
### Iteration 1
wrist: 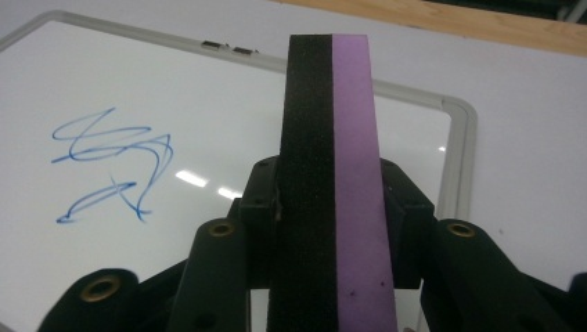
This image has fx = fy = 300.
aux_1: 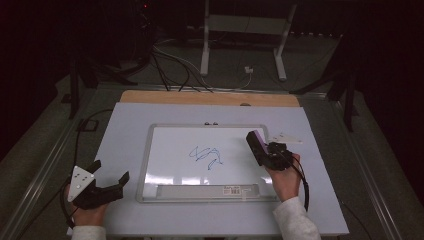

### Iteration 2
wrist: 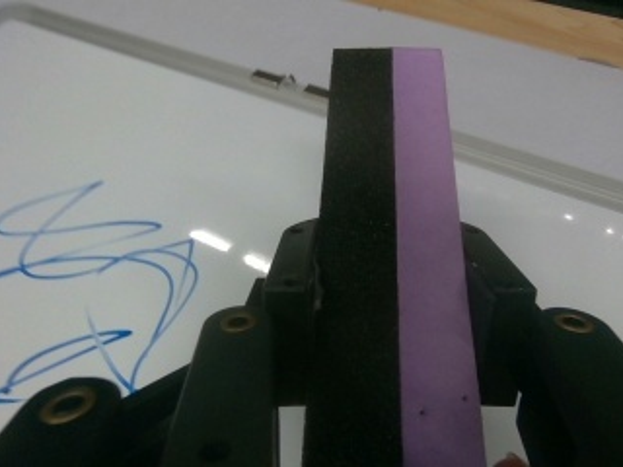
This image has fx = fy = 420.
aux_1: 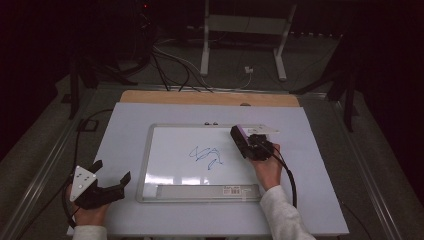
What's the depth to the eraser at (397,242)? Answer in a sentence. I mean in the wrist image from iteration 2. The depth is 88 mm.
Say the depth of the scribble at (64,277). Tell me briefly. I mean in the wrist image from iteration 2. Maybe 182 mm.
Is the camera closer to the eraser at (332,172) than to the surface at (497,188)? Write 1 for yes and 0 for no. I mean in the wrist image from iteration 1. 1
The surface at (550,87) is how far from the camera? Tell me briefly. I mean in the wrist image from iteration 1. Close to 249 mm.
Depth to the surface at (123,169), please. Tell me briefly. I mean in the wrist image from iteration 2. Depth: 213 mm.
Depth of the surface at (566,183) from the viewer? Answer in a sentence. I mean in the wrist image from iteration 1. It's 198 mm away.
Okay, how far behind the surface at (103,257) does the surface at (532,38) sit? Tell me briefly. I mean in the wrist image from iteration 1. 140 mm, approximately.
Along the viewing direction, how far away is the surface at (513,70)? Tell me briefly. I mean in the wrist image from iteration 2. Estimated at 249 mm.
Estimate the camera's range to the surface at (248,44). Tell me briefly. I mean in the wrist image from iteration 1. Close to 298 mm.
